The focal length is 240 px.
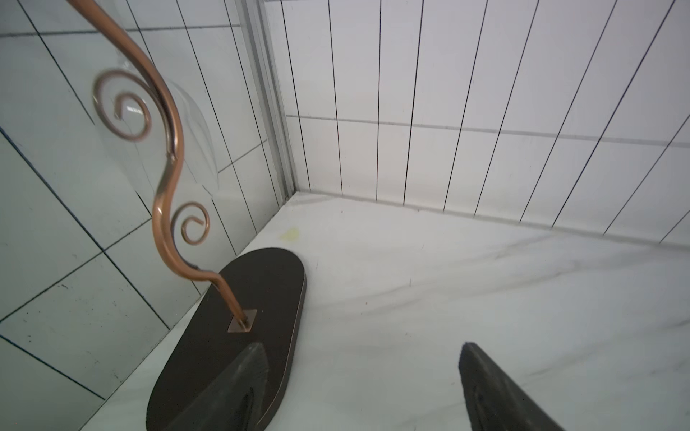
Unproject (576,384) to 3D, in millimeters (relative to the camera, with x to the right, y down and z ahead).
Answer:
(197, 141, 215)

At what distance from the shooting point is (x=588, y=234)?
1.160 ft

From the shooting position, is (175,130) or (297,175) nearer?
(175,130)

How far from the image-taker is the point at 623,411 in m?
0.199

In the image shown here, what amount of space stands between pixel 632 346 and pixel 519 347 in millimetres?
109

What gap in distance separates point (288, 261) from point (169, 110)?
0.200 m

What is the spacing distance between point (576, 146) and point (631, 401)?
29.0 cm

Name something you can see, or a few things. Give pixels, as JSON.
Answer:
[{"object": "curly copper stem", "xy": [163, 208]}]

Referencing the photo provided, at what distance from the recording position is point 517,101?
0.334m

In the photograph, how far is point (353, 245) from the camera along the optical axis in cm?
35.5

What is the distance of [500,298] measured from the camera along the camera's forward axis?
28.2 cm

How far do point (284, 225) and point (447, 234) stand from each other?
258mm

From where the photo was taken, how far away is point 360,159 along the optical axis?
0.452m

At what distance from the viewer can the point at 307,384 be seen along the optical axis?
0.225 metres

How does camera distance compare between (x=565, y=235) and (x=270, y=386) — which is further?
(x=565, y=235)

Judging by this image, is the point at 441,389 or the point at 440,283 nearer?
the point at 441,389

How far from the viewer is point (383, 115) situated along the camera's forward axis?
0.397 meters

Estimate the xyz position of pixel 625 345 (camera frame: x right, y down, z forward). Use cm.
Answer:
(26.7, 12.0, 23.7)
